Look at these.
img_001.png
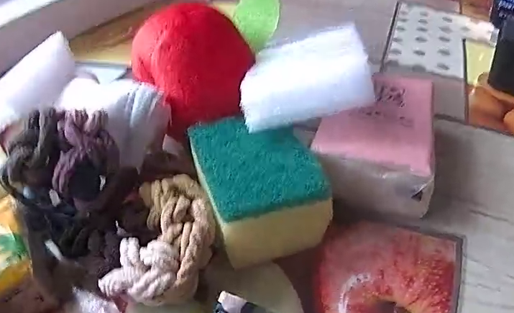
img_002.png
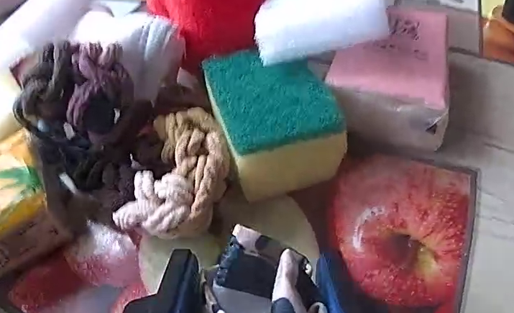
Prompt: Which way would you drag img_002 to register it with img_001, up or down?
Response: down

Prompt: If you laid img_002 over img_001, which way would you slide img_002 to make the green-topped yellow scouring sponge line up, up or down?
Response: down

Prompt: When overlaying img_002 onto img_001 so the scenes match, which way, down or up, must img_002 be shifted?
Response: down

